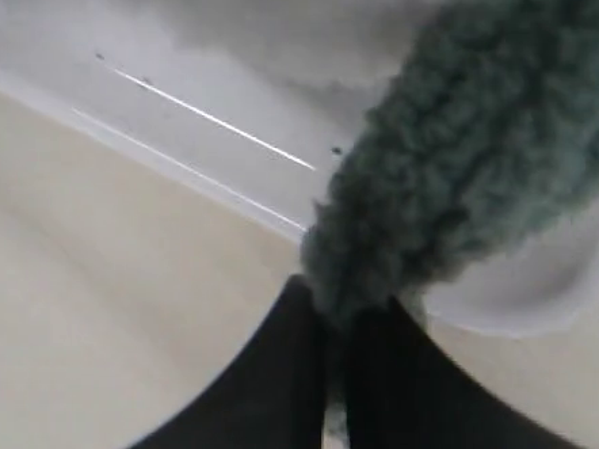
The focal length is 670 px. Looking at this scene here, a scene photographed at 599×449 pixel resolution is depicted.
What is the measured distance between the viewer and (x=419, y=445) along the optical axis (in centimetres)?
6.6

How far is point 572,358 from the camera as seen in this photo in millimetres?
181

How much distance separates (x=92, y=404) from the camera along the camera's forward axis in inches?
8.42

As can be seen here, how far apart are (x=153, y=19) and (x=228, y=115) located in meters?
0.033

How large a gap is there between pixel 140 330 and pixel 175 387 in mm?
20

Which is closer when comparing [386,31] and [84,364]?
[386,31]

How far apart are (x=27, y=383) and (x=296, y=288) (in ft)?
0.461

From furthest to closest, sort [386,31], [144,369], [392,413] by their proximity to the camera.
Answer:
[144,369]
[386,31]
[392,413]

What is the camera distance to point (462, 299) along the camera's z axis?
18.2cm

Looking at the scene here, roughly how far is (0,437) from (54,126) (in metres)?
0.103

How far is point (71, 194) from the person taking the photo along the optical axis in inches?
7.80

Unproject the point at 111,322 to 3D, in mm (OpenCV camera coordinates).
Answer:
(-56, 29, 206)

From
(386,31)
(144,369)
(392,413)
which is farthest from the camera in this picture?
(144,369)

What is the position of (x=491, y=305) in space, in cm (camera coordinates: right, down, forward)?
(5.1, 2.2, 18.1)

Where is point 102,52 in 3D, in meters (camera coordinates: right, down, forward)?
(-0.055, -0.048, 0.185)

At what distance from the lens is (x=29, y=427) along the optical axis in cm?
22.0

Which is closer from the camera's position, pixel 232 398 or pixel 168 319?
pixel 232 398

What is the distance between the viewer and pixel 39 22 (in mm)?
187

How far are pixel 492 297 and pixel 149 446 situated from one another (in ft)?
0.430

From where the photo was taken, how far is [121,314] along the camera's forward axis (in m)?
0.205

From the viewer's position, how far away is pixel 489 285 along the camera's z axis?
0.180 m

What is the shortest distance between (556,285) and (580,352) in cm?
1.9

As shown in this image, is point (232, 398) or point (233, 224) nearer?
point (232, 398)
